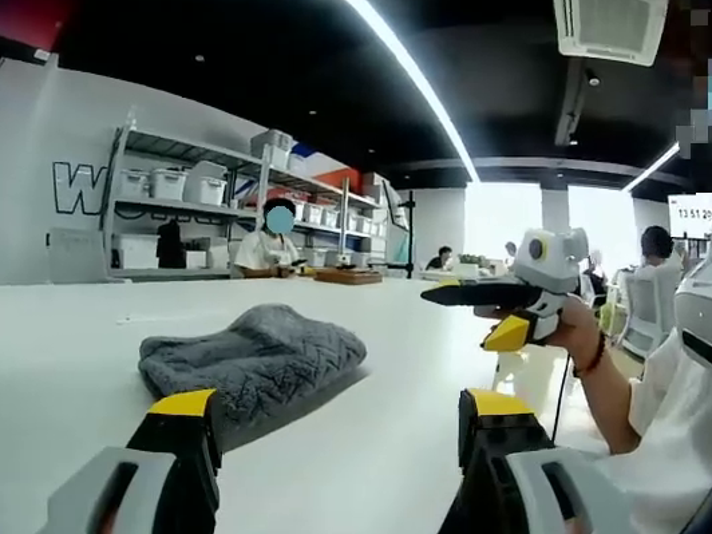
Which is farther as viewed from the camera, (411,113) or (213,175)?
(411,113)

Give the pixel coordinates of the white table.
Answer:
(64, 349)

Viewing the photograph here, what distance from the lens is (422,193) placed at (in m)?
6.021

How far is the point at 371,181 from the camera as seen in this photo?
5.350m

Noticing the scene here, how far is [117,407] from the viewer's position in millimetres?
168

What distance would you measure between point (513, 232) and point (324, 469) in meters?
5.998

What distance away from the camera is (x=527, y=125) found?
3.322 meters

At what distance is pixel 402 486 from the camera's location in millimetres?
150

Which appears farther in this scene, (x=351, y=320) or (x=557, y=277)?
(x=351, y=320)

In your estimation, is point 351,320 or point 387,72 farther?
point 387,72

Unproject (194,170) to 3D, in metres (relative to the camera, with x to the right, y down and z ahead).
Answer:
(-1.378, -0.841, 2.061)

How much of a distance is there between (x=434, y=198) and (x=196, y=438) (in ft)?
20.638

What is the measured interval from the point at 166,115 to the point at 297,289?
2.614 m

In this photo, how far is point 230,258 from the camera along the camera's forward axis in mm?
2650

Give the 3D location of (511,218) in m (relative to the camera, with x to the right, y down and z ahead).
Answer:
(3.220, -0.985, 5.150)

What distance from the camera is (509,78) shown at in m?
2.391

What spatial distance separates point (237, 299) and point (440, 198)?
571.8cm

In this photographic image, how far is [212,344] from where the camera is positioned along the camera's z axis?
0.274m
